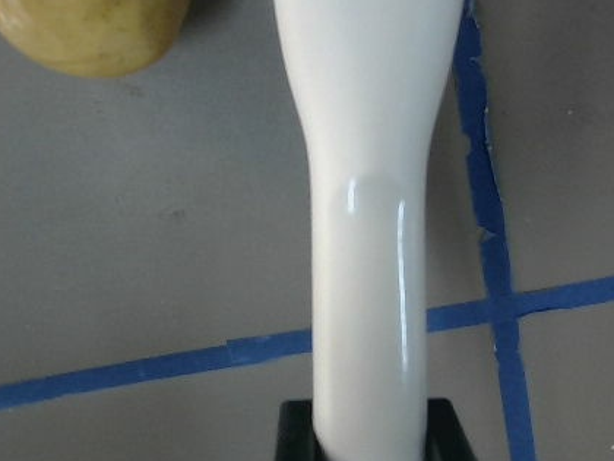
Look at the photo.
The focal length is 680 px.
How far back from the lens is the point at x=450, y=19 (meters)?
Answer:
Around 0.138 m
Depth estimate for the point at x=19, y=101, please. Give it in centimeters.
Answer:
Around 22.3 cm
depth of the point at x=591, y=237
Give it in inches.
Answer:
Around 9.1 in
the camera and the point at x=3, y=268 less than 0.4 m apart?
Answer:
Yes
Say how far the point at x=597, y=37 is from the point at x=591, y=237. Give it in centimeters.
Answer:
Around 6.7 cm
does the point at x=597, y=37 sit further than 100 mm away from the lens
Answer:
Yes
